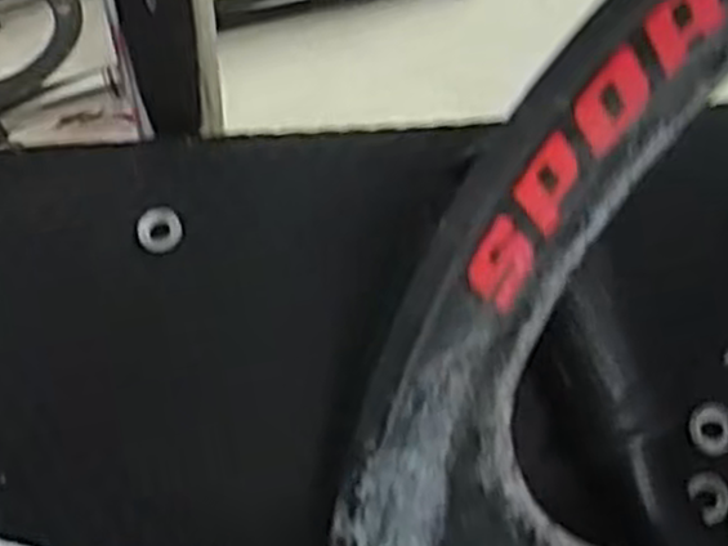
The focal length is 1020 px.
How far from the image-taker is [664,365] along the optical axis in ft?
0.897

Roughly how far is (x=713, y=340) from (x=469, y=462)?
0.278 ft

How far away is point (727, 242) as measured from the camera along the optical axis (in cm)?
28.5

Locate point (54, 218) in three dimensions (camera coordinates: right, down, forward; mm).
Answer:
(-87, -15, 294)

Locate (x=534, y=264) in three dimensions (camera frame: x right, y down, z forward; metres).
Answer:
(0.039, -0.002, 0.236)

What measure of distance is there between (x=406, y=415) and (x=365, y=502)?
0.023m

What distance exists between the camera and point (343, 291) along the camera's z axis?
27.7 centimetres

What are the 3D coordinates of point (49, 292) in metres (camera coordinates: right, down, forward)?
(-0.086, 0.006, 0.286)

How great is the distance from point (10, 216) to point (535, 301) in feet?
0.503

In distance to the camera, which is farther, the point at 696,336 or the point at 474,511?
the point at 696,336

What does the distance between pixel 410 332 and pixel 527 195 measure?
0.042 m

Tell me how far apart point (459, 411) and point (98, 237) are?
11.7cm

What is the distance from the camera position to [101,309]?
28.3 cm

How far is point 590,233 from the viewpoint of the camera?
23.1cm

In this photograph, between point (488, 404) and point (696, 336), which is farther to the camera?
point (696, 336)

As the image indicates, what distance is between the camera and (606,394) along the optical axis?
0.823 ft

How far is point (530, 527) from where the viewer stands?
22.7cm

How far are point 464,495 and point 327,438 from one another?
4.4 cm

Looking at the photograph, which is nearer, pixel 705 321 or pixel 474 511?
pixel 474 511

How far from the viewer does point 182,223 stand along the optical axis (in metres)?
0.290

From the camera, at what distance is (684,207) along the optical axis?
0.939 feet
